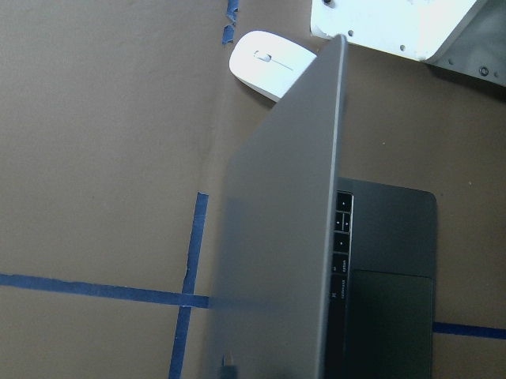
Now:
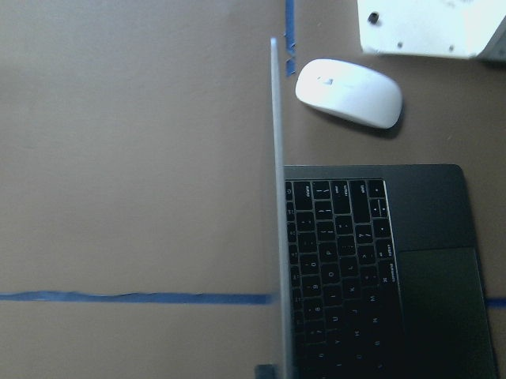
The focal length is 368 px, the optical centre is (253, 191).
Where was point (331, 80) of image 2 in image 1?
[269, 56]
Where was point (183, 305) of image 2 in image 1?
[55, 295]
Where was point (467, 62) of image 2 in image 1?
[416, 65]
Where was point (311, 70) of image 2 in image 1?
[250, 42]
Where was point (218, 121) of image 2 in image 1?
[132, 82]
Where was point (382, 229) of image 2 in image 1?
moved
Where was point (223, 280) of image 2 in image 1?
[110, 270]
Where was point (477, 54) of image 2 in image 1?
[426, 58]
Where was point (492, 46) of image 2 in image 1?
[443, 52]
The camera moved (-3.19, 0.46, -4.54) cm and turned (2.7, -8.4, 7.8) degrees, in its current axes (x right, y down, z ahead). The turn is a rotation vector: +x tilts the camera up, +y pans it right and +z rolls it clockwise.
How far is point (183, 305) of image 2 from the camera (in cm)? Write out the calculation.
In image 1: (55, 295)
Lens distortion: small
With the camera's turn undone = (55, 295) rotated by (-2.7, 8.4, -7.8) degrees = (133, 328)
Parallax in x = 133 - 183 = -50 px
Pixels from centre = 133 - 253 = -120 px
Depth = (focal length * move right - pixels from centre * move ahead) / parallax = (368 * (-3.19) - (-120) * (-4.54)) / (-50) = (-1173.92 - 544.8) / (-50) = -1718.72 / (-50) = 34.4 cm
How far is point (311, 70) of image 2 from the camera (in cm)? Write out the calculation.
In image 1: (250, 42)
Lens distortion: small
With the camera's turn undone = (250, 42) rotated by (-2.7, 8.4, -7.8) degrees = (285, 59)
Parallax in x = 285 - 311 = -26 px
Pixels from centre = 285 - 253 = 32 px
Depth = (focal length * move right - pixels from centre * move ahead) / parallax = (368 * (-3.19) - 32 * (-4.54)) / (-26) = (-1173.92 - (-145.28)) / (-26) = -1028.64 / (-26) = 39.6 cm
